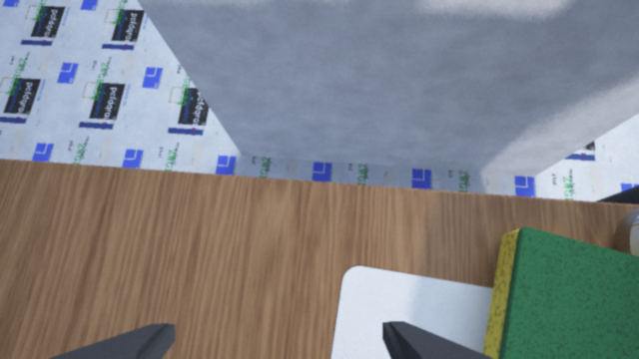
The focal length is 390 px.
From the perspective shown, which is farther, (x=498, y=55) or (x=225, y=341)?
(x=498, y=55)

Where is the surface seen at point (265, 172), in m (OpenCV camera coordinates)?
(-0.156, -0.021, 1.106)

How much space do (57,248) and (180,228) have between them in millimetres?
85

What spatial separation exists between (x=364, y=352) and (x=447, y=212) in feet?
0.341

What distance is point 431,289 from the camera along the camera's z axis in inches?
9.59

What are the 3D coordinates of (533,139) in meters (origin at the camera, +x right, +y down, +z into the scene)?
(0.469, -0.089, 0.844)

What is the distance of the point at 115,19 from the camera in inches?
50.65

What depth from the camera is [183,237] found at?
261 mm

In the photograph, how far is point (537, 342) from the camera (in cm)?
20.4

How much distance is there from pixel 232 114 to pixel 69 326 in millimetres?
658

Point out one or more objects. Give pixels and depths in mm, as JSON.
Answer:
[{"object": "sponge", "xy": [562, 300], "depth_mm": 210}]

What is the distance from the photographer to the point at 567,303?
209 millimetres

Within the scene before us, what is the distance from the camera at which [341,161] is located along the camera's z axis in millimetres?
1092

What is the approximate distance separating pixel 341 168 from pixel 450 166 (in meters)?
0.298

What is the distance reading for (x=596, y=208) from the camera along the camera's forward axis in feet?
0.834

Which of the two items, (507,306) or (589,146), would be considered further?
(589,146)

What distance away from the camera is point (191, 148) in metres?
1.138

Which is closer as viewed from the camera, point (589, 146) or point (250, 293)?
point (250, 293)
